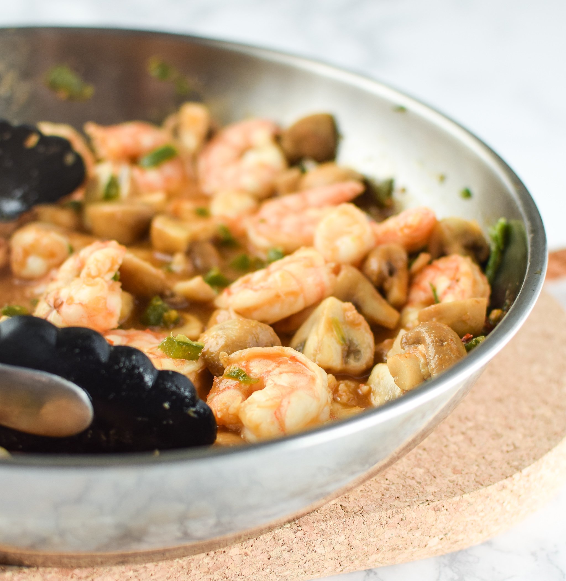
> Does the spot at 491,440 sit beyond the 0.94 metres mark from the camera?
No.
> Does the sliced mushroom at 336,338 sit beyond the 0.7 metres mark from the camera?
No.
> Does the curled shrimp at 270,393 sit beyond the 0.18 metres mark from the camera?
Yes.
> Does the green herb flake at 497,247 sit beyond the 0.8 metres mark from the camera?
No.
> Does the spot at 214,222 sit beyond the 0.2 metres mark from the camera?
Yes.
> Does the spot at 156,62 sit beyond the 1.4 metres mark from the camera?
No.
